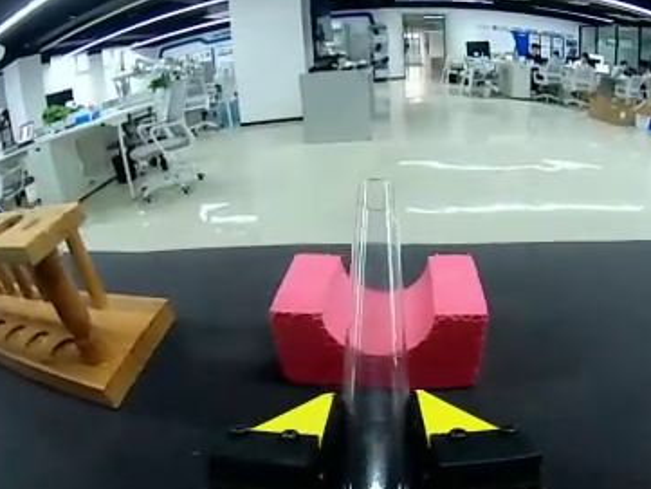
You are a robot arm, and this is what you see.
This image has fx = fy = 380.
Q: Under 0.066 m from the camera, the pink foam block at x=311, y=322? Answer yes or no.
A: no
Q: How far from the spot at pixel x=408, y=222 is the pink foam block at x=311, y=322 in m? A rough figure will do. Answer in a sentence.
A: I get 2.0 m.
Q: Is the spot at pixel x=408, y=222 out past 4 m from the camera? Answer yes or no.
A: no
Q: Can you estimate how far the spot at pixel x=523, y=163 is from the spot at pixel x=330, y=359 in m? A rough figure will do. Tell me briefly.
A: Roughly 3.2 m.
Q: I need the actual distance from the spot at pixel x=424, y=345 to the spot at pixel x=444, y=208, not the on-screen one. [m] A rough figure will do. Answer in a sentence.
A: It comes to 2.2 m.
